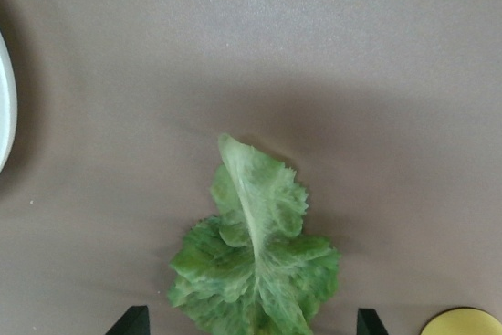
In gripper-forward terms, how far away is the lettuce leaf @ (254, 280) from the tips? Around 7.9 cm.
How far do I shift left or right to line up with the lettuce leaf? 0.6 cm to the left.
